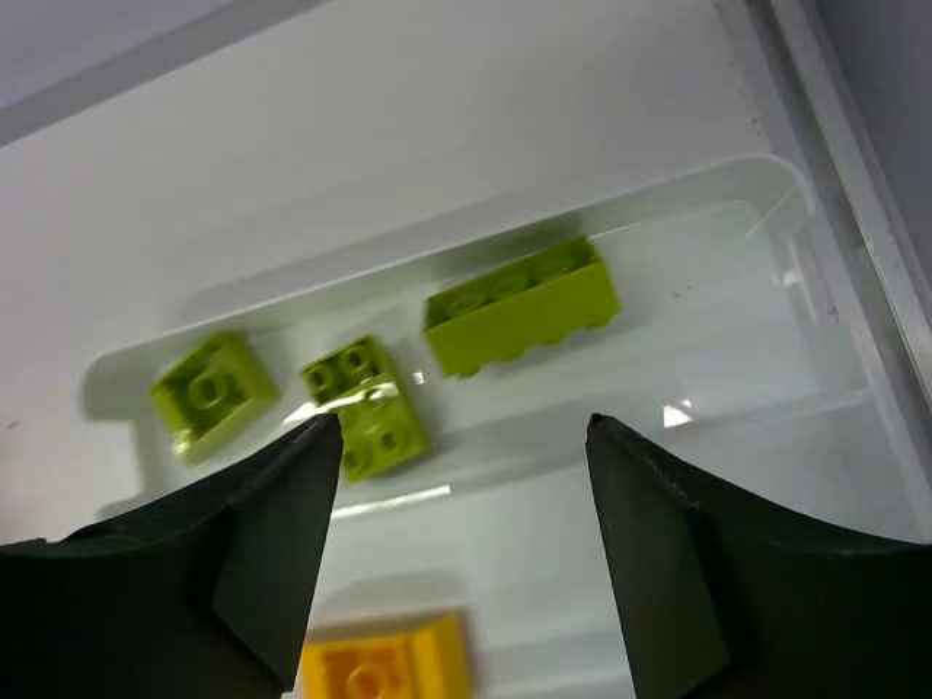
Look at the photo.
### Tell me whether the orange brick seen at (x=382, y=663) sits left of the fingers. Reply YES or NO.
YES

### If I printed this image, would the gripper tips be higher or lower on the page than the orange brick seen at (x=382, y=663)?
higher

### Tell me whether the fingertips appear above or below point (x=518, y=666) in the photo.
above

